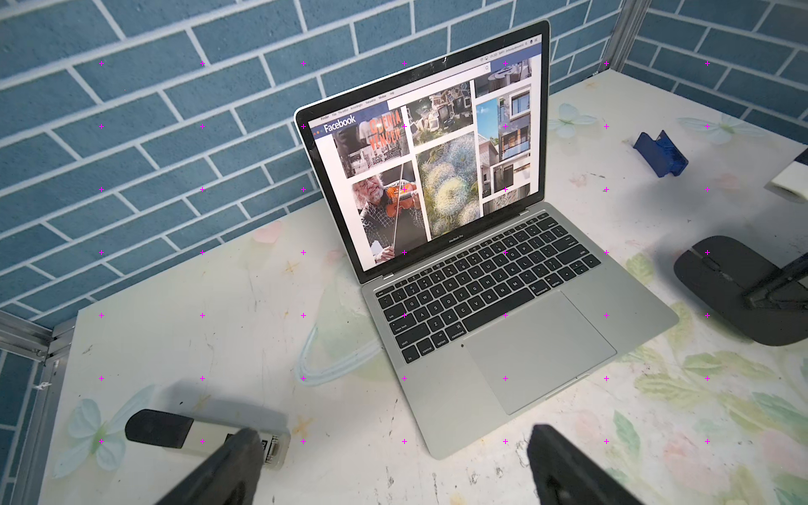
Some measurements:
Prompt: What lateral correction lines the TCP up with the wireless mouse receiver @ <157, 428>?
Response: left by 9.2 inches

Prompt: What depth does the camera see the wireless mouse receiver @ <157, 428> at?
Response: 10.9 inches

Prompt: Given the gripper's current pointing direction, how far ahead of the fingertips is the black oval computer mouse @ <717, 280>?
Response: 7.8 inches

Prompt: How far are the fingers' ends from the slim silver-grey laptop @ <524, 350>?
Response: 10.5 inches

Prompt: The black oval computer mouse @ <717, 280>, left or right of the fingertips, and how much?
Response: right by 13.4 inches

